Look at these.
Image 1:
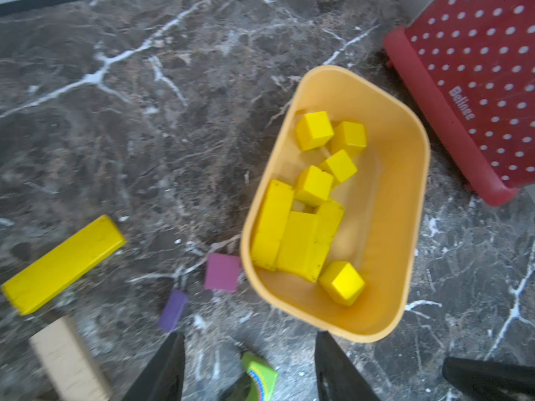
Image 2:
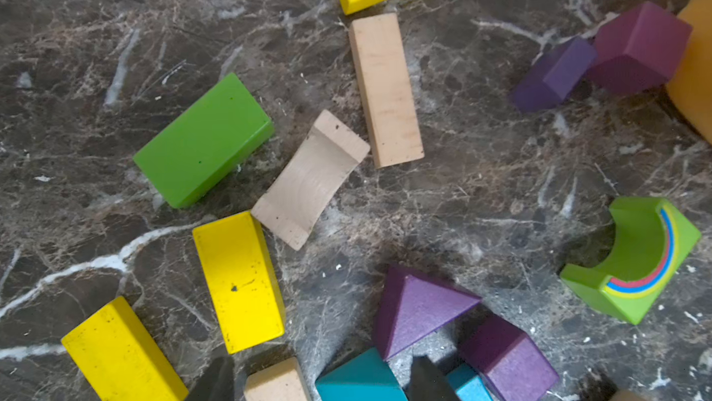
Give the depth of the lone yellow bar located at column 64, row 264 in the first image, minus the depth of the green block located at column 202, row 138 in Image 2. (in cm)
5.3cm
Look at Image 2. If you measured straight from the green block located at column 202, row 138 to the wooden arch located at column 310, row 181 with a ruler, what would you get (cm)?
5.8cm
